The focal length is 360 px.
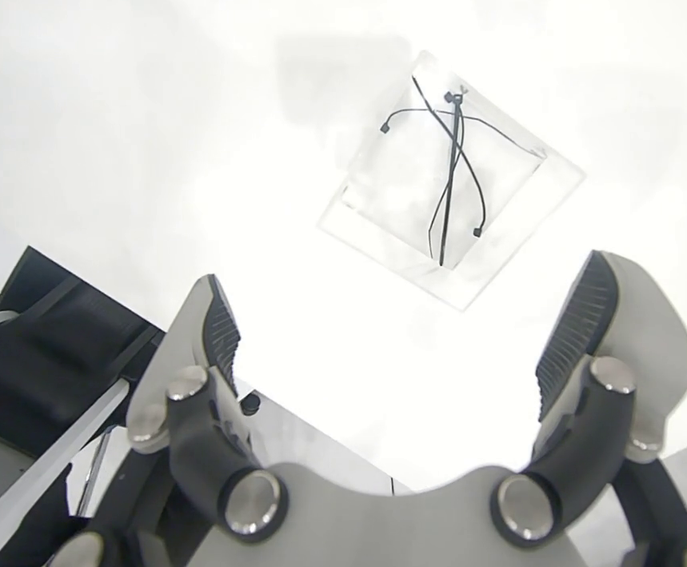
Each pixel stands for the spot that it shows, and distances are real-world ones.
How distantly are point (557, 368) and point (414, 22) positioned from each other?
167 millimetres

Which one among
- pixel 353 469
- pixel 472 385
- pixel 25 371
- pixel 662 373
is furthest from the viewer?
pixel 353 469

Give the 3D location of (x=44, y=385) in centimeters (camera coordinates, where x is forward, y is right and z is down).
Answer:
(61.1, -43.2, 14.5)

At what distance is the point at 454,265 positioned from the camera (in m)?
0.221

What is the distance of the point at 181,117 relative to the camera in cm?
20.3

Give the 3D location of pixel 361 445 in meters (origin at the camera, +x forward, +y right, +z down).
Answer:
(0.318, 0.018, 0.137)

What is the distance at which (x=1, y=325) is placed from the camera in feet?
1.984

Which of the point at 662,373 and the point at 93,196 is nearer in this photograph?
the point at 662,373

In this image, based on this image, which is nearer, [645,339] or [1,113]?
[645,339]

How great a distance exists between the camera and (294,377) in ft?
0.950

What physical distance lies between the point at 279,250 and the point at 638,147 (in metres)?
0.217

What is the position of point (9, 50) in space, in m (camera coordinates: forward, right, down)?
(0.201, -0.171, -0.122)

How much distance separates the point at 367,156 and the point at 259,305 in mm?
129

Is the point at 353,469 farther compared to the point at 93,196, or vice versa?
the point at 353,469

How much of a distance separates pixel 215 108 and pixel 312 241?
9.1 centimetres

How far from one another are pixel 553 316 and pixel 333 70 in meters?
0.206

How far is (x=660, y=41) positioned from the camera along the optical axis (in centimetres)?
14.2

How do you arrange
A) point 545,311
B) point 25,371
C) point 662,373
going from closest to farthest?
1. point 662,373
2. point 545,311
3. point 25,371

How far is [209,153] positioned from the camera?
21.1cm

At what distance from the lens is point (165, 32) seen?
0.599ft

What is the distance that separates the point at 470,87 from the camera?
0.168 metres

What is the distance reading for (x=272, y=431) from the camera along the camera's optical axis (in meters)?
1.379

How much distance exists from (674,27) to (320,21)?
0.558 feet
